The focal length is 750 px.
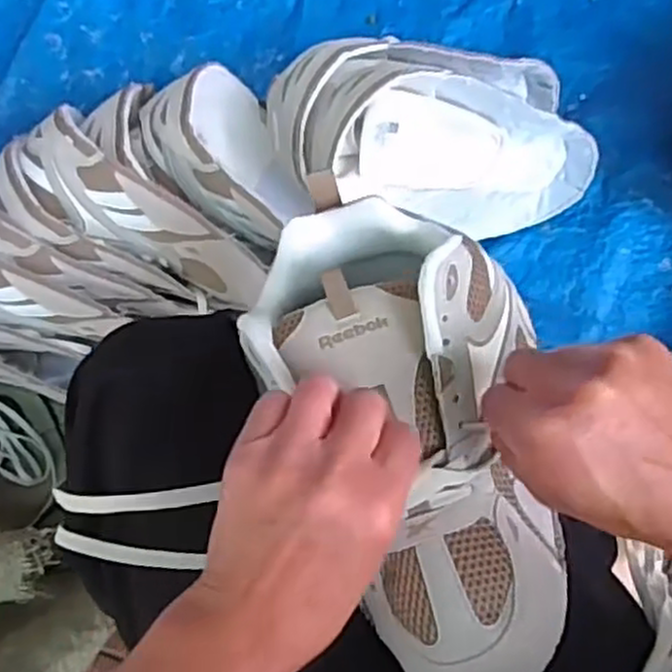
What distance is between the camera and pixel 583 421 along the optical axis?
26.7cm

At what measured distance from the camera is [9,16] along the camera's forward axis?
808mm

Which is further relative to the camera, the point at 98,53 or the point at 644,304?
the point at 98,53

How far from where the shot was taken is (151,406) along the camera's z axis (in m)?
0.353

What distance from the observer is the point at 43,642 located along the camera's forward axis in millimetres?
621

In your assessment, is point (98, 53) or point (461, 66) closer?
point (461, 66)

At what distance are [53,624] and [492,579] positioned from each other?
463 millimetres

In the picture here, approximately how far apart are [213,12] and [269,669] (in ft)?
2.283

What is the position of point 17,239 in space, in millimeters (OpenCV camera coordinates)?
(-260, -74, 618)

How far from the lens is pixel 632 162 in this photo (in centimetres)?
71.0

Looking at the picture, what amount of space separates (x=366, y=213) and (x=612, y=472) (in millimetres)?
184

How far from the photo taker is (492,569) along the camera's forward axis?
0.330 metres

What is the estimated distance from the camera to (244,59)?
0.774 metres

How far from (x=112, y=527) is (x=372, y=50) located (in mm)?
447

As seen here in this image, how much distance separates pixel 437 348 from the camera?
1.110 feet

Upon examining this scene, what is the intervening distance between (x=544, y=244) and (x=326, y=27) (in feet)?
1.001

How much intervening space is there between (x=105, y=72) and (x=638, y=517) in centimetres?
69.4

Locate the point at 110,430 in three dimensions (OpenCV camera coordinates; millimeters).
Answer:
(-109, 47, 355)

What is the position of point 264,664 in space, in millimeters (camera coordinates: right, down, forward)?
(-26, 121, 261)

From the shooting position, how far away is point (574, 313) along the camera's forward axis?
0.705m
